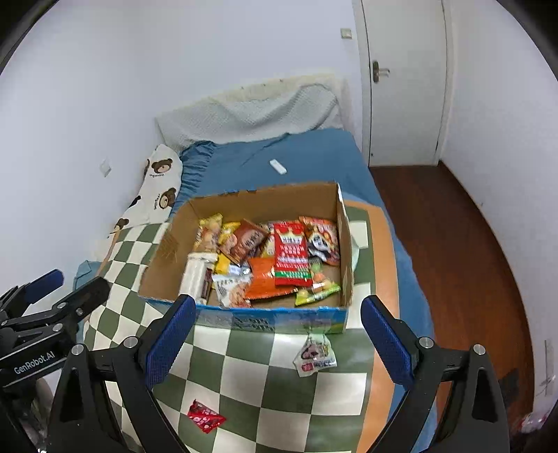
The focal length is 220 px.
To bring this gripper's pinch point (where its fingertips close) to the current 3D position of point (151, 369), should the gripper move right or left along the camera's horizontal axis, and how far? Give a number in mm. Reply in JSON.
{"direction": "left", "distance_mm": 47}

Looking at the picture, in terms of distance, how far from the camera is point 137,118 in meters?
1.218

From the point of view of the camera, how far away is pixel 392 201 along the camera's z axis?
1520mm

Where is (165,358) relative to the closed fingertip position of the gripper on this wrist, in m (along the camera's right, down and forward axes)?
(-0.047, 0.014, -0.060)

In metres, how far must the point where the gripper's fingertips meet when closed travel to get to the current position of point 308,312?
0.125

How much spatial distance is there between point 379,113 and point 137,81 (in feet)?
6.595

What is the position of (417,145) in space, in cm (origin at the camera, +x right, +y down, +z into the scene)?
(132.9, -86.5, 160.8)

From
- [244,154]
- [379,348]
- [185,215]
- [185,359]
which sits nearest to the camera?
[379,348]

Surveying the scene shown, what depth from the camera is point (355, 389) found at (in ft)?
0.815

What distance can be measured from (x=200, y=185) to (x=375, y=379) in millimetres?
1353

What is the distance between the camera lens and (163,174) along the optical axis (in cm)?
129.4

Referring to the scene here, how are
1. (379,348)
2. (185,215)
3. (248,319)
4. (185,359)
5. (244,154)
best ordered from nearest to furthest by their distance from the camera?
(379,348) < (248,319) < (185,359) < (185,215) < (244,154)

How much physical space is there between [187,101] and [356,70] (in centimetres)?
133.9

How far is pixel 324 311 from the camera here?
0.761 feet

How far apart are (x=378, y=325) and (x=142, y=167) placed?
173.6 centimetres

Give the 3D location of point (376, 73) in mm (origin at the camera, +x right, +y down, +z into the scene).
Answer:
(746, -1234, 1161)

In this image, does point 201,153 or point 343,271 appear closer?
point 343,271

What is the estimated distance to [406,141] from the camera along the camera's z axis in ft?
5.266

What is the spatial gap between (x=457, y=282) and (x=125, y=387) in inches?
61.25

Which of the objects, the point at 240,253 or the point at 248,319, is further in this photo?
the point at 240,253

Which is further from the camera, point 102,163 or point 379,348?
point 102,163

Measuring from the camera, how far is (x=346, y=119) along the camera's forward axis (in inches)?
57.25

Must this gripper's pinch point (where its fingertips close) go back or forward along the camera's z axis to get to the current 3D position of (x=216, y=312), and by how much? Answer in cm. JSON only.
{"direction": "forward", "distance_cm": 14.2}

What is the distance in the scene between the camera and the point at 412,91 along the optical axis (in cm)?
121.1

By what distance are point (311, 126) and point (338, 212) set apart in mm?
1342

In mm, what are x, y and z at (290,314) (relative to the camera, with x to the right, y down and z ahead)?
(15, 94, 247)

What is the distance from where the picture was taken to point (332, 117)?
142.3 centimetres
